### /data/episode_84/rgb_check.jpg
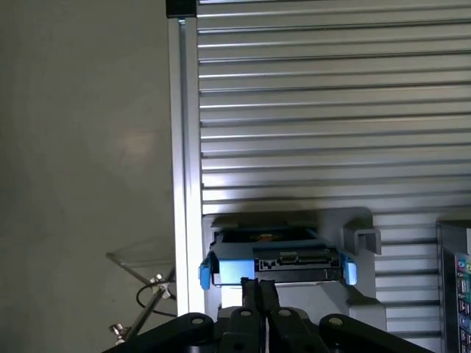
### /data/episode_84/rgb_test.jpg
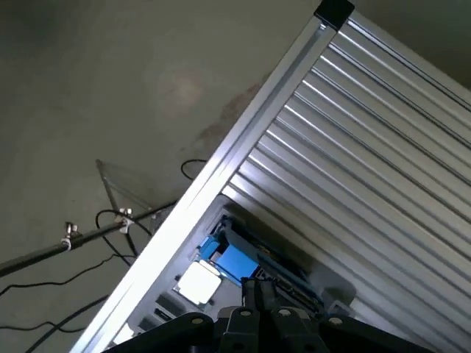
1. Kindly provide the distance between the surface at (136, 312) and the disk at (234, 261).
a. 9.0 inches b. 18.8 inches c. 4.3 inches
a. 9.0 inches
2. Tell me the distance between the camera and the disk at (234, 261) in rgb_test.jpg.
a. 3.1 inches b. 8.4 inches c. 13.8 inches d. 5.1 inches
b. 8.4 inches
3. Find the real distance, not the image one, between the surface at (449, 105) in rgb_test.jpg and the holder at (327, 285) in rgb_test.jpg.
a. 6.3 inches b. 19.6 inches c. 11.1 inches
c. 11.1 inches
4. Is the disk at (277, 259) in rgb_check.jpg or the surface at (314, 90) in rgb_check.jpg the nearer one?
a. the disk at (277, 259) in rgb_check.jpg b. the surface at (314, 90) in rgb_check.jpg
a. the disk at (277, 259) in rgb_check.jpg
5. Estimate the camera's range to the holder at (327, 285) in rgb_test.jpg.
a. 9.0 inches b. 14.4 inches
b. 14.4 inches
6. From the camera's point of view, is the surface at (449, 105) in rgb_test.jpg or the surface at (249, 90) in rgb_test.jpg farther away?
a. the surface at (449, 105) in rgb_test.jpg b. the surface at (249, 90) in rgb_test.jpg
b. the surface at (249, 90) in rgb_test.jpg
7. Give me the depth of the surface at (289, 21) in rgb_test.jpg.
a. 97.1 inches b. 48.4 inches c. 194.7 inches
b. 48.4 inches
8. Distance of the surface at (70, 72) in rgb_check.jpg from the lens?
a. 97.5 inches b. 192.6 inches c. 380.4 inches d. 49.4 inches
d. 49.4 inches
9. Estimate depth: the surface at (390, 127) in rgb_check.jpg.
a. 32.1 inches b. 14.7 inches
b. 14.7 inches
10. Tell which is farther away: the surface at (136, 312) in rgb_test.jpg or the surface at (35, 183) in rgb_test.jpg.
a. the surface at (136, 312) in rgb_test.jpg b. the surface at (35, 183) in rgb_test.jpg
b. the surface at (35, 183) in rgb_test.jpg
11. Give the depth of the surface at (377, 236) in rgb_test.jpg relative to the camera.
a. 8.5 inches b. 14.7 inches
b. 14.7 inches
